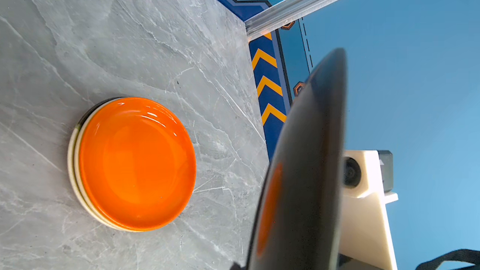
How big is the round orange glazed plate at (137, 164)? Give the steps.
True size: about 14.9 cm
Edges: (132, 97), (132, 232)
Size in pixels = 232 - 97 = 135 px
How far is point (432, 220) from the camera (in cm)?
56.2
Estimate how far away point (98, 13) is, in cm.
32.5
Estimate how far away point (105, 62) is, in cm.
32.1
